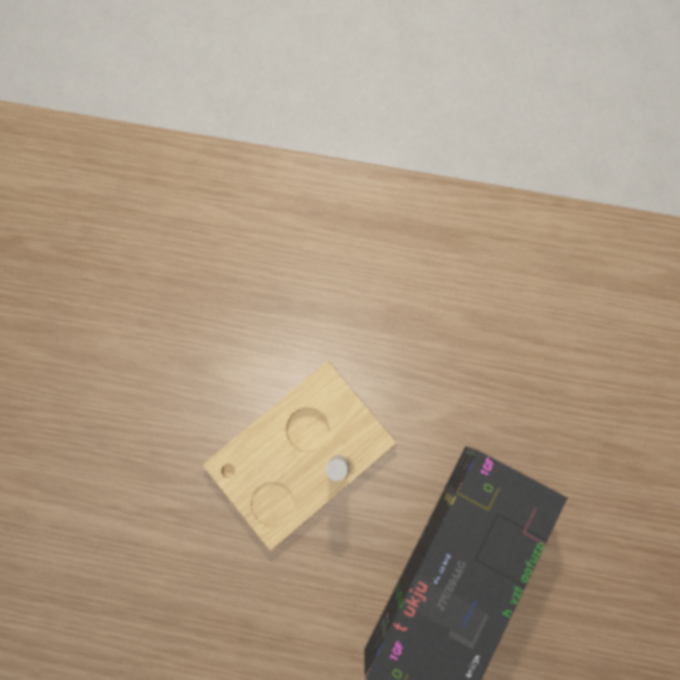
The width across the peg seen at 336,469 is 0.02 metres.
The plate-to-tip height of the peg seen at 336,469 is 0.05 metres.
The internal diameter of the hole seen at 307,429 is 0.04 metres.
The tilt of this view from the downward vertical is 7°.
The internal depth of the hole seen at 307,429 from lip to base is 0.01 metres.
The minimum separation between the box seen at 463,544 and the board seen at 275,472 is 0.06 metres.
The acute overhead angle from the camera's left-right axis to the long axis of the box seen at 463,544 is 62°.
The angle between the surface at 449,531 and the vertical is 90°.
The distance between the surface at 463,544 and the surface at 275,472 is 0.18 metres.
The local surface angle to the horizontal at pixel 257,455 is 0°.
